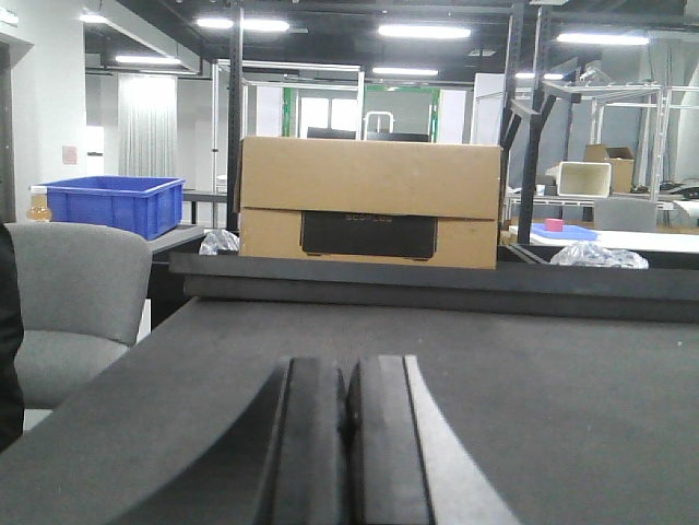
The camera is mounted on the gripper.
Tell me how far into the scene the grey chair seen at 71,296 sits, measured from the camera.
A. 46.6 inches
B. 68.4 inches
A
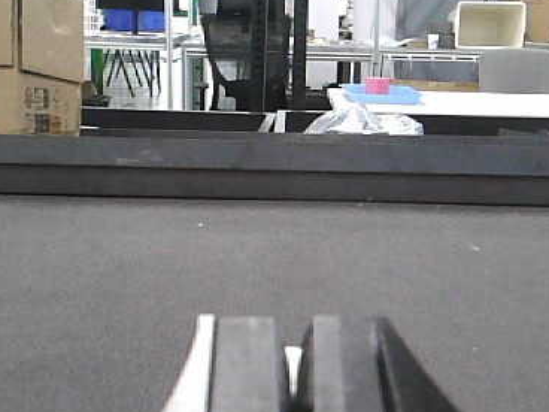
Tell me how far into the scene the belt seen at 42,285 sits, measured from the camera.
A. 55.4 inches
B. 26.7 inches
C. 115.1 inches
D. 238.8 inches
B
